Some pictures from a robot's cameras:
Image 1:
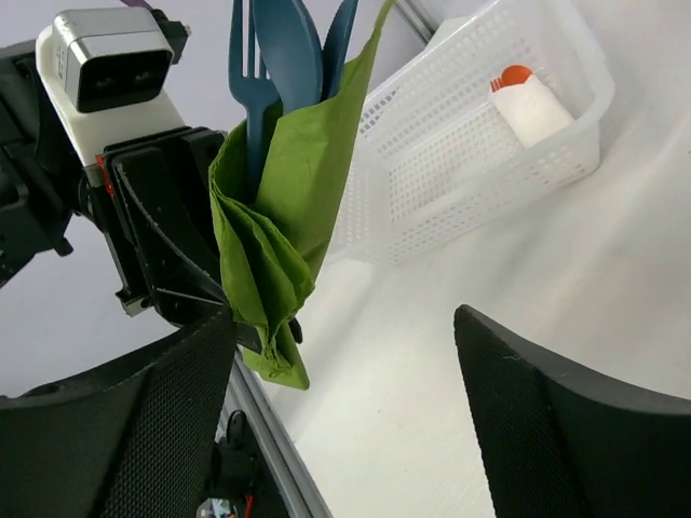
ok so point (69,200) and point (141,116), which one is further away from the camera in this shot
point (69,200)
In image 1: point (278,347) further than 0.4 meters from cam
No.
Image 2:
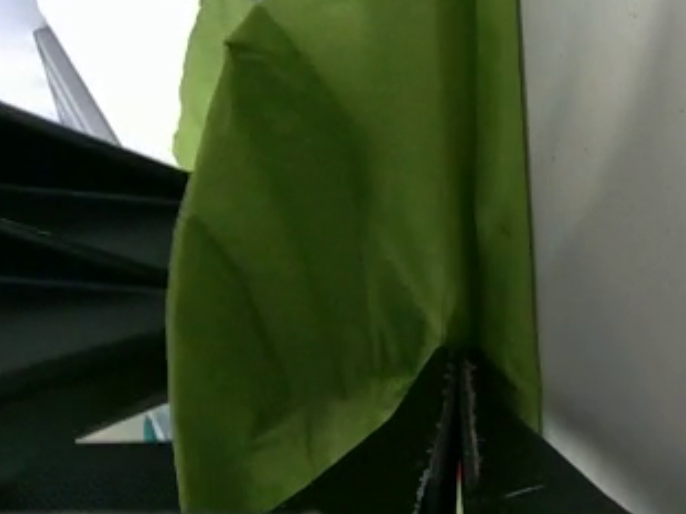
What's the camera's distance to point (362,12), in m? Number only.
0.122
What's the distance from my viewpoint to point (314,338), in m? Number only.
0.147
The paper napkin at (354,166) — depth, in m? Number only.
0.137
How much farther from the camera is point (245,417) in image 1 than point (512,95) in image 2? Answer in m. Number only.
0.514
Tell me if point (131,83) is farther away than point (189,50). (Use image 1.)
No.
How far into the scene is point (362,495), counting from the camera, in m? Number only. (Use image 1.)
0.448
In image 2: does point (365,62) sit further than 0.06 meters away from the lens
Yes.
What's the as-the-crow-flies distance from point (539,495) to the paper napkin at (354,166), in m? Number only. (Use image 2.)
0.068
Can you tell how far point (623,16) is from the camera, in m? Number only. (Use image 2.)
0.093
